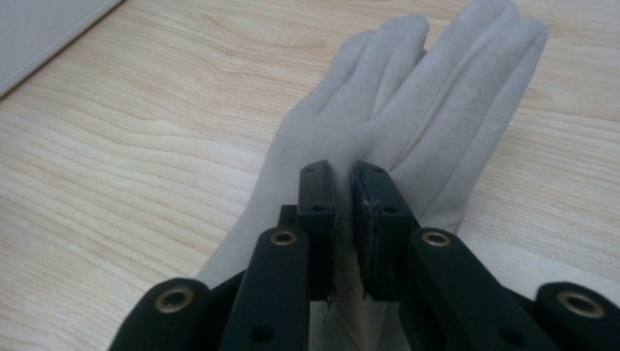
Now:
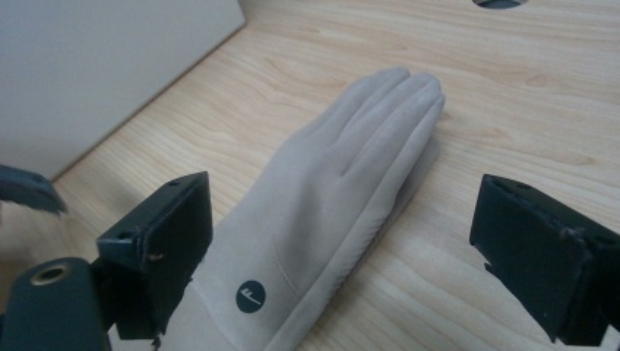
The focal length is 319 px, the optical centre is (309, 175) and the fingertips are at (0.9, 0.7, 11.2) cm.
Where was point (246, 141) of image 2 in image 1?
[202, 129]
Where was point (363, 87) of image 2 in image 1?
[382, 36]
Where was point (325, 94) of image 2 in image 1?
[302, 58]
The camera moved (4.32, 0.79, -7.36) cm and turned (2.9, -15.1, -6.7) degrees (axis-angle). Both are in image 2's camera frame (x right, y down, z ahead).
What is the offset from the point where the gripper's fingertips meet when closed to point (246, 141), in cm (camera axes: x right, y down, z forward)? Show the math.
Match in image 1: (202, 129)
Lens distortion: small
Corrected for the turn = (202, 129) rotated by (-2.9, 15.1, 6.7) degrees = (295, 141)
Parallax in x = 295 - 246 = 49 px
Pixels from centre = 295 - 309 = -14 px
Depth = (focal length · move right - pixels from centre · move ahead) / parallax = (319 · 4.32 - (-14) · (-7.36)) / 49 = (1378.08 - 103.04) / 49 = 1275.04 / 49 = 26.0 cm
Right of the camera = (x - centre x) · depth / focal length = (246 - 309) · 26.0 / 319 = -5.1 cm
Down from the camera = (y - centre y) · depth / focal length = (141 - 175) · 26.0 / 319 = -2.8 cm
From the fingertips = (right, down, depth) - fingertips = (-5.1, -2.8, 26.0) - (0.9, 0.7, 11.2) = (-6.0, -3.5, 14.8) cm
Between the fingers? no
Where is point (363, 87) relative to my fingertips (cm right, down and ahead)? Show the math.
Match in image 1: (382, 36)
Lens distortion: small
Corrected for the turn = (382, 36) rotated by (-2.9, 15.1, 6.7) degrees = (493, 56)
Parallax in x = 493 - 363 = 130 px
Pixels from centre = 493 - 309 = 184 px
Depth = (focal length · move right - pixels from centre · move ahead) / parallax = (319 · 4.32 - 184 · (-7.36)) / 130 = (1378.08 - (-1354.24)) / 130 = 2732.32 / 130 = 21.0 cm
Right of the camera = (x - centre x) · depth / focal length = (363 - 309) · 21.0 / 319 = 3.6 cm
Down from the camera = (y - centre y) · depth / focal length = (87 - 175) · 21.0 / 319 = -5.8 cm
From the fingertips = (right, down, depth) - fingertips = (3.6, -5.8, 21.0) - (0.9, 0.7, 11.2) = (2.7, -6.5, 9.8) cm
Between the fingers? no
